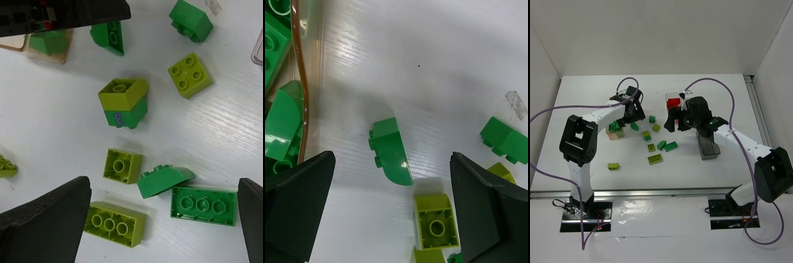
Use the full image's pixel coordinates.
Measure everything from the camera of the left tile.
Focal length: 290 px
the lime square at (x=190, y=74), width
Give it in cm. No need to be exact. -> 3 cm.
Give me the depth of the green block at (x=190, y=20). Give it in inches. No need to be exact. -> 10 in.
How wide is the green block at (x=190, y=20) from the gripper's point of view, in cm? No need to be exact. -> 3 cm.
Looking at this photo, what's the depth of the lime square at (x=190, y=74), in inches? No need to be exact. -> 11 in.
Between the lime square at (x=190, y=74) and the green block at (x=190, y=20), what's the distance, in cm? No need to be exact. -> 5 cm.
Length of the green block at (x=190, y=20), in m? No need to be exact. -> 0.04 m.
